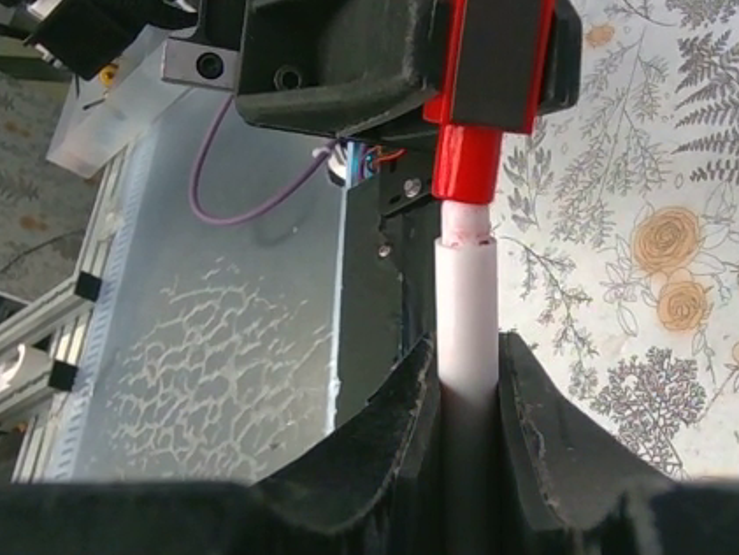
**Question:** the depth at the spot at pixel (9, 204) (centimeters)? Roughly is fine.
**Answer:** 235 centimeters

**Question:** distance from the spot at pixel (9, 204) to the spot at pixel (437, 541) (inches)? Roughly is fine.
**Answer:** 98 inches

